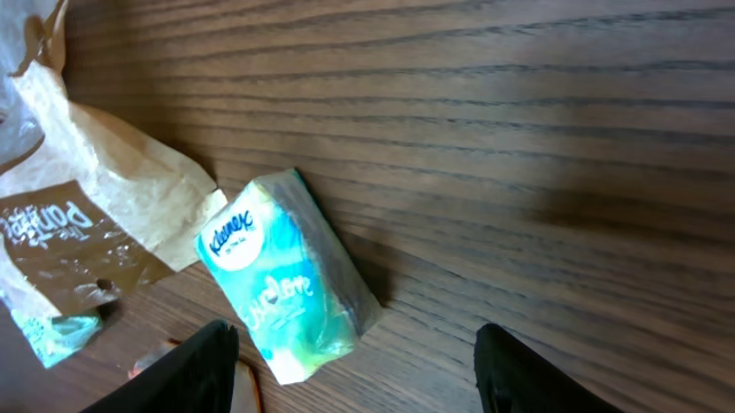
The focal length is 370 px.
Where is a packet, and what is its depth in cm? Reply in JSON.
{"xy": [269, 248], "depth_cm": 13.8}
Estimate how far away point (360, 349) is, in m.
0.166
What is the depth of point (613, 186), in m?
0.108
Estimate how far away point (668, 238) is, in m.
0.105
